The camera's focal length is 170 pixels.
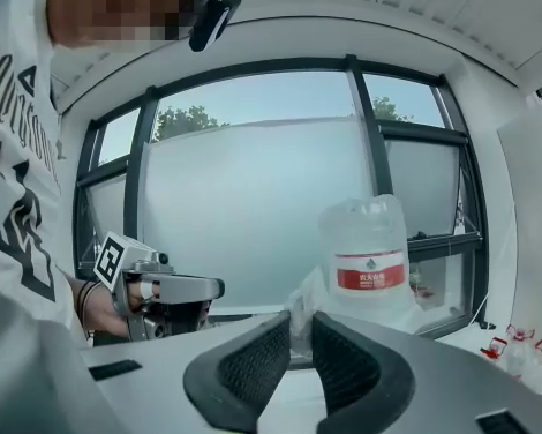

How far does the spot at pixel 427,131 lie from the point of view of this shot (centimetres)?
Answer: 88.6 cm
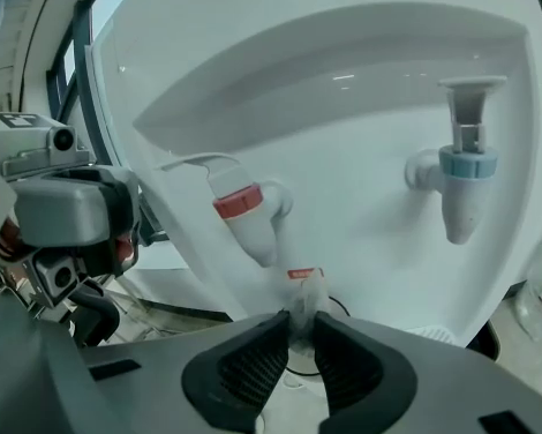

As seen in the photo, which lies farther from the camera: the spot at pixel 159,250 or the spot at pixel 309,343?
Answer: the spot at pixel 159,250
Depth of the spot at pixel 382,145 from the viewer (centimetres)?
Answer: 9.0 cm
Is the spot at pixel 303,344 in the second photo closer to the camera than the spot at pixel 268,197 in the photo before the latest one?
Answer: yes
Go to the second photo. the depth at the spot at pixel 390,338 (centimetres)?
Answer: 5.5 cm
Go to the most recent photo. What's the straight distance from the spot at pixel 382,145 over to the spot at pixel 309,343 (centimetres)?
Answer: 13.6 cm
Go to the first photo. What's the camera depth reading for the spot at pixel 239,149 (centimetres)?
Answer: 115.4 cm
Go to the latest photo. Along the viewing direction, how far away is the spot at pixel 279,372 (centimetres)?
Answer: 8.7 cm
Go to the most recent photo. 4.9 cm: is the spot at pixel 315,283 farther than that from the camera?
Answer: yes
